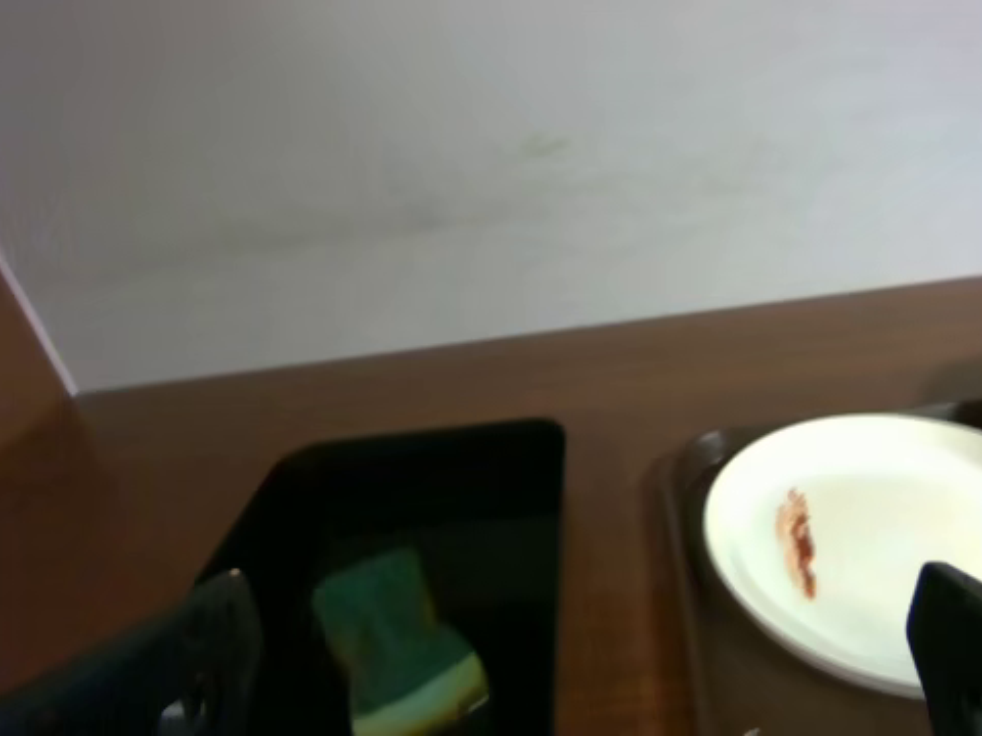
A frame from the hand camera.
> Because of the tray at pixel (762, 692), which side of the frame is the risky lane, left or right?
right
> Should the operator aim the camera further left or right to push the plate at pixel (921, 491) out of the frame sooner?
left
